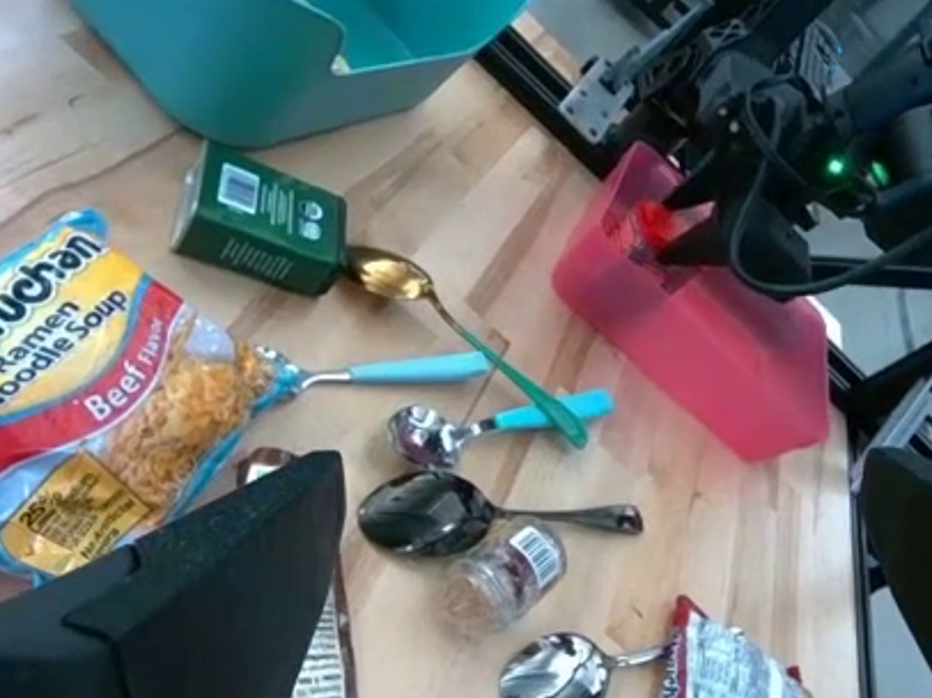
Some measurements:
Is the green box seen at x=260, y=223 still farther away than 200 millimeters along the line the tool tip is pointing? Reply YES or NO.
YES
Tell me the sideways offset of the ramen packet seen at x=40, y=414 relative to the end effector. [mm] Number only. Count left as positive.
184
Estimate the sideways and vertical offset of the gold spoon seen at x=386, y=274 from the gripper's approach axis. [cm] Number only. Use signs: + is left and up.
10.1, -5.3
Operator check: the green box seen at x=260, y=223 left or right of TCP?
left
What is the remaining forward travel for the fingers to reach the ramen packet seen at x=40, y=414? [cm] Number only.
13.5
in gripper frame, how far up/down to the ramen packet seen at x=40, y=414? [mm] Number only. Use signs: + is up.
-53
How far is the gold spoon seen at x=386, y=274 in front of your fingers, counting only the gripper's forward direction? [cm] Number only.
33.0
